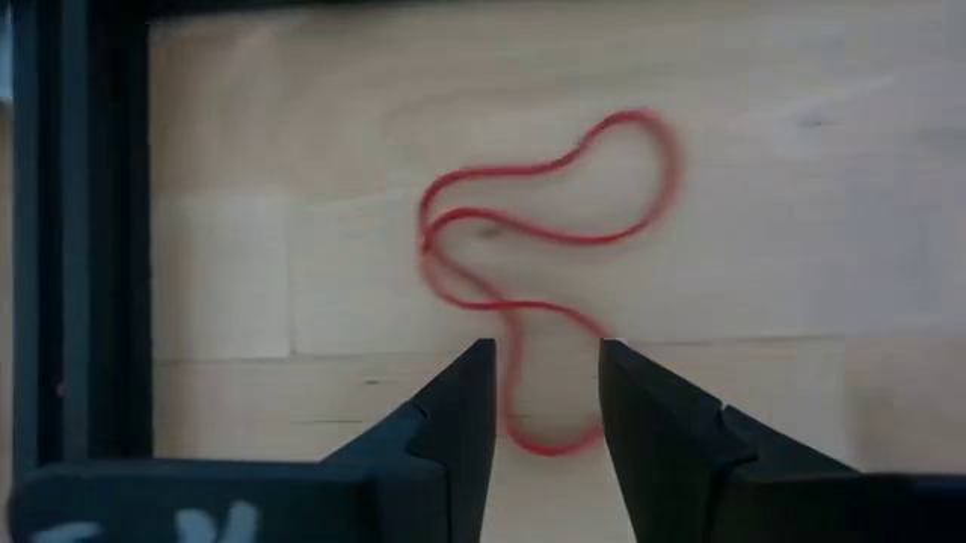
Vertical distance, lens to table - 5.1 in
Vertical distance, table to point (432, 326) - 0.0 in
